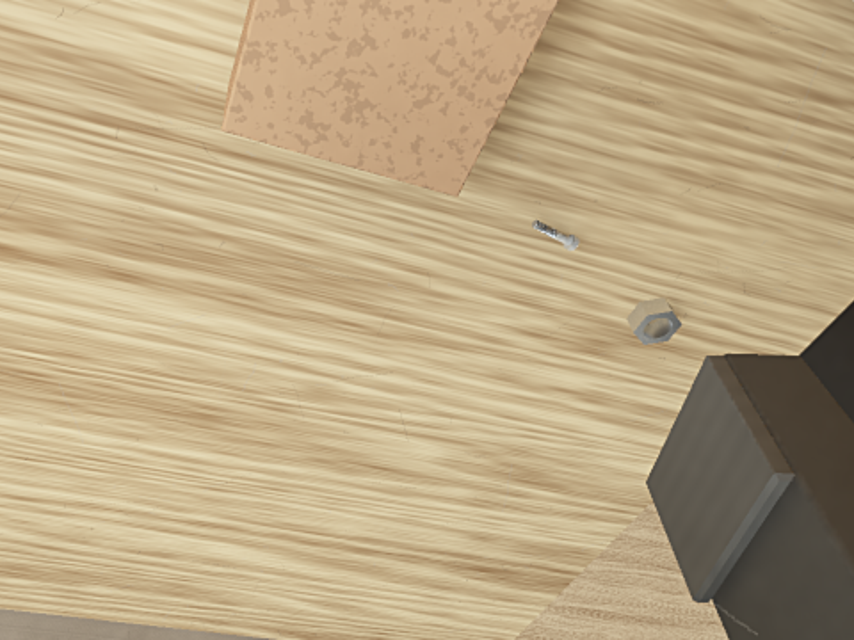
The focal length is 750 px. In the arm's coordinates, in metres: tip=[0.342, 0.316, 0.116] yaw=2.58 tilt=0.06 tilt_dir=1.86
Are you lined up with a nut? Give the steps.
Nut: at (657, 328)
Spot straight below the gripper: (303, 28)
Error right in the picture ≈ 0.143 m
Error up in the picture ≈ -0.125 m
Picture right, in the arm's axes = (cos(yaw), sin(yaw)) = (cos(2.58), sin(2.58)) = (-0.846, 0.533)
Picture up, in the arm's axes = (-sin(yaw), cos(yaw)) = (-0.533, -0.846)
Move = error right × picture right + error up × picture up = 0.143 × (-0.846, 0.533) + (-0.125) × (-0.533, -0.846) = (-0.054, 0.182) m
Goal = tip + move = (0.342, 0.316) + (-0.054, 0.182) = (0.288, 0.498) m
Length of the move = √((-0.054)² + 0.182²) = 0.190 m
Lined up (within 0.02 m)? 0.190 ≥ 0.02, so no
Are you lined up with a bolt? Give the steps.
Bolt: at (557, 235)
Spot straight below the gripper: (303, 28)
Error right in the picture ≈ 0.092 m
Error up in the picture ≈ -0.080 m
Picture right, in the arm's axes = (cos(yaw), sin(yaw)) = (cos(2.58), sin(2.58)) = (-0.846, 0.533)
Picture up, in the arm's axes = (-sin(yaw), cos(yaw)) = (-0.533, -0.846)
Move = error right × picture right + error up × picture up = 0.092 × (-0.846, 0.533) + (-0.080) × (-0.533, -0.846) = (-0.035, 0.117) m
Goal = tip + move = (0.342, 0.316) + (-0.035, 0.117) = (0.307, 0.433) m
Length of the move = √((-0.035)² + 0.117²) = 0.122 m
Lined up (within 0.02 m)? 0.122 ≥ 0.02, so no
